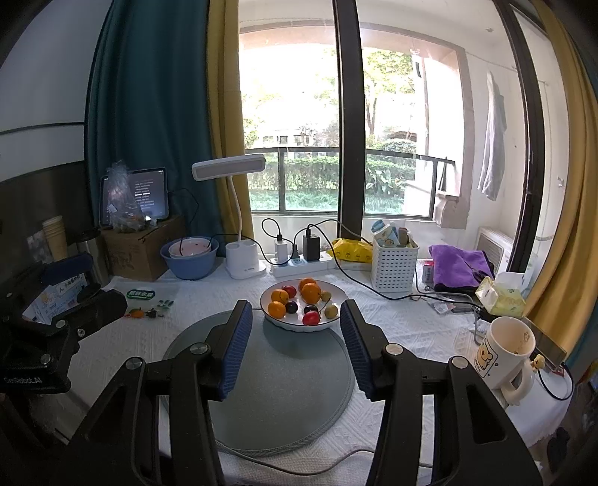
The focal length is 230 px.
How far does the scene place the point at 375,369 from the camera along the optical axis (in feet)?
0.238

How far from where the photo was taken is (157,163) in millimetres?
630

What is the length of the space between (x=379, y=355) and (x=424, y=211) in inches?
95.37

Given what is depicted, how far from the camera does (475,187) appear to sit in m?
1.685

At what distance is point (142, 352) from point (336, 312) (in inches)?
14.79

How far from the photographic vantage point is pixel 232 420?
226mm

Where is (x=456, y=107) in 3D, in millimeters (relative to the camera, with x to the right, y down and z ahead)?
(1522, -1294, 1472)

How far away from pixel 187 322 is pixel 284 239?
339mm

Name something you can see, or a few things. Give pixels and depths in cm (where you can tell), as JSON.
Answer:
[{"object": "white desk lamp", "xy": [244, 261], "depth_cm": 62.4}, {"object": "white plate", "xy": [334, 297], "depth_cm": 48.2}, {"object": "bear mug", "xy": [506, 355]}, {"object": "white basket", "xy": [394, 267], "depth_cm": 48.7}, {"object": "purple cloth", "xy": [459, 265], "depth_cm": 48.8}, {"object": "tablet", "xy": [153, 194], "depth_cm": 62.5}]

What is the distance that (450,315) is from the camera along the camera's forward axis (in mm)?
393

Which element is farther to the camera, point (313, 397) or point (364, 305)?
point (364, 305)

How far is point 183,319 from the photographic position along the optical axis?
1.378ft

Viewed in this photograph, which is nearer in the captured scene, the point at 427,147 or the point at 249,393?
the point at 249,393

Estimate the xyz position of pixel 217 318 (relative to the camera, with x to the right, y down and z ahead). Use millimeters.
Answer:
(-157, 150, 432)

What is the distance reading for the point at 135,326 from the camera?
373 mm

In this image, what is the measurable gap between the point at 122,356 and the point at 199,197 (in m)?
0.502

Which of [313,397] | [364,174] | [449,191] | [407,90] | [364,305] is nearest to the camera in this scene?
[313,397]

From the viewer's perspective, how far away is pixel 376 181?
2097 millimetres
